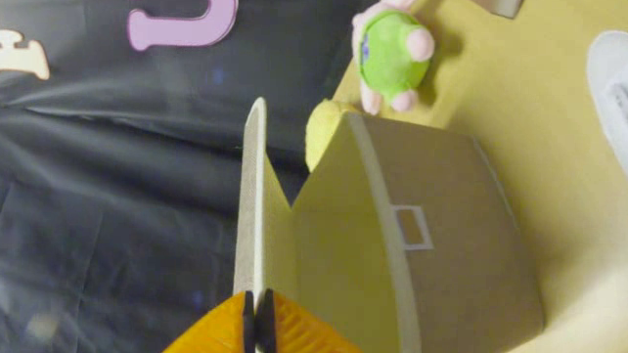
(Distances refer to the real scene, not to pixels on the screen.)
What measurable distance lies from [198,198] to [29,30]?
2.754 ft

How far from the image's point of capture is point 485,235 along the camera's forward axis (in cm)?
23.9

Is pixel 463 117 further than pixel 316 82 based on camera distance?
No

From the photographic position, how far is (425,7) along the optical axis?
1.380 feet

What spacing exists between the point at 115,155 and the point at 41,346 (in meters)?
0.721

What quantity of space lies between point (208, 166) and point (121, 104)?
0.404 meters

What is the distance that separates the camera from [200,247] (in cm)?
81.7

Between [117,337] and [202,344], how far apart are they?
79.7 cm

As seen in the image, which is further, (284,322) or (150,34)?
(150,34)

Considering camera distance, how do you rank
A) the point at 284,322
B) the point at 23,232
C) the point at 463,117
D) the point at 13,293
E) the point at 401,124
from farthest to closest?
the point at 23,232 > the point at 13,293 > the point at 463,117 > the point at 401,124 > the point at 284,322

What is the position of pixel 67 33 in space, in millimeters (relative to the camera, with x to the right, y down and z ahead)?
(-699, -487, 638)

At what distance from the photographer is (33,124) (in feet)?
2.635

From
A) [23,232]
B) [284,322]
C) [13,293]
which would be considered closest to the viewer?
[284,322]

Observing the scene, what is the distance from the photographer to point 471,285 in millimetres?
198

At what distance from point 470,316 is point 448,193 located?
4.59 inches

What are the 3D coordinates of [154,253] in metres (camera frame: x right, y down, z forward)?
(-0.423, 0.244, 0.765)

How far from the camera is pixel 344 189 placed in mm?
401

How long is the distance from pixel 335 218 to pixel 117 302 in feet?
2.115

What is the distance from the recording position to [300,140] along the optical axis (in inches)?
42.60

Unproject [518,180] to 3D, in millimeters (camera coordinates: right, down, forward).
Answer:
(214, 6, 284)

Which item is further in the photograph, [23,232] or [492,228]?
[23,232]

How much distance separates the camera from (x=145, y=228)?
79.0 centimetres

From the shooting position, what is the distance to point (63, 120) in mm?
847
